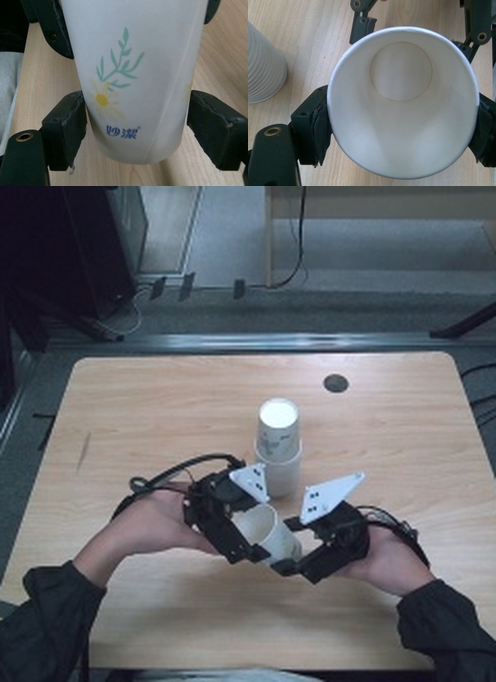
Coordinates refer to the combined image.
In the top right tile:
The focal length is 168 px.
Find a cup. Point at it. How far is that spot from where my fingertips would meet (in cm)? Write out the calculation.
Where the fingertips would meet: at (391, 102), depth ≈ 11.2 cm
Cup: at (403, 101), depth ≈ 15.0 cm
Forward = object depth - fingertip depth = 15.0 - 11.2 = 3.8 cm
Right of the fingertips ≈ 1.5 cm
Down from the fingertips ≈ 0.2 cm
Straight-line distance = √(forward² + right² + down²) = √(3.8² + 1.5² + 0.2²) = 4.1 cm
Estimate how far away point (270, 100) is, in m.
0.185
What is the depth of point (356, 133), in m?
0.093
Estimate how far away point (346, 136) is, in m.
0.087
